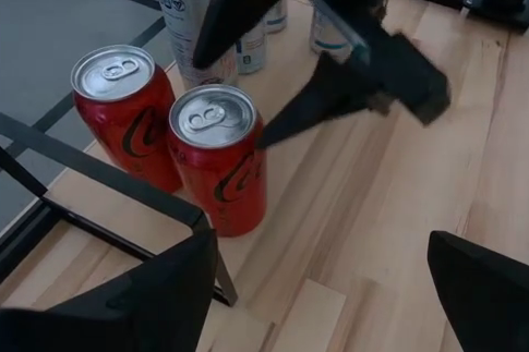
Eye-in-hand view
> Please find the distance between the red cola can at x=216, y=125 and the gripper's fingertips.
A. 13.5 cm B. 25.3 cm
A.
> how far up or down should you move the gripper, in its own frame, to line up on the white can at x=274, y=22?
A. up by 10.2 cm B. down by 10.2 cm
A.
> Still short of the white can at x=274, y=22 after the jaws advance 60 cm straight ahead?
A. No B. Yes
A.
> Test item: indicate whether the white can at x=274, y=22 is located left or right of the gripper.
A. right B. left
B.
